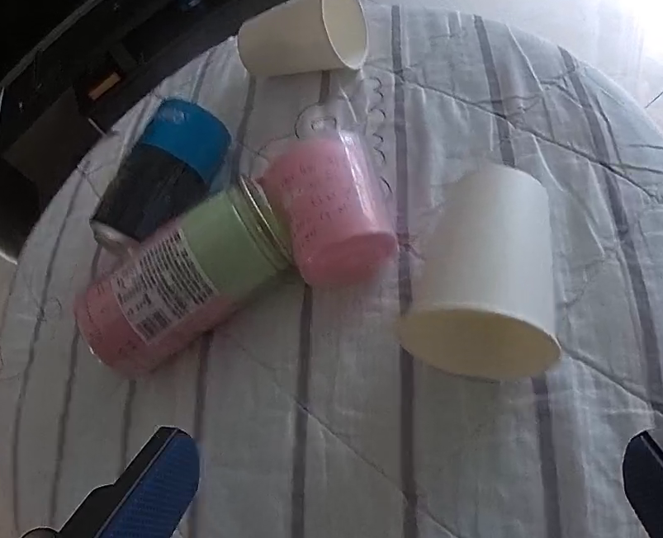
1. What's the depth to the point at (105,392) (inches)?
I'd estimate 13.0 inches.
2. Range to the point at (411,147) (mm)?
It's roughly 327 millimeters from the lens.
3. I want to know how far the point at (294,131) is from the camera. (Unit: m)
About 0.373 meters from the camera.
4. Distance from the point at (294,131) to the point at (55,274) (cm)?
It's about 24.4 centimeters.
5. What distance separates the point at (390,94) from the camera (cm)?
35.7 centimeters, roughly.
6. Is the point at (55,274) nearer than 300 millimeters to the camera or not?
no
